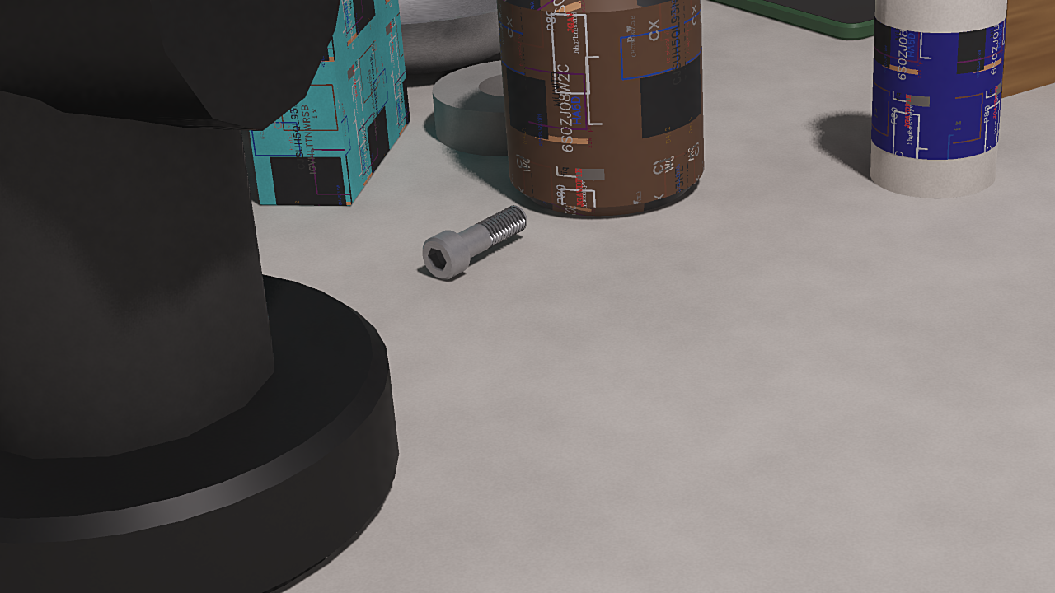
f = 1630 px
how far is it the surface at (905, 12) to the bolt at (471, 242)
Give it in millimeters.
Somewhere around 173 millimetres.
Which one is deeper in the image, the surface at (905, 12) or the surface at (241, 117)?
It's the surface at (905, 12).
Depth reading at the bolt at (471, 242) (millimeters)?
The camera is 561 millimetres from the bolt at (471, 242).
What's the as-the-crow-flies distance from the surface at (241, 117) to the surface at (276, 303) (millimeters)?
Looks like 114 millimetres.
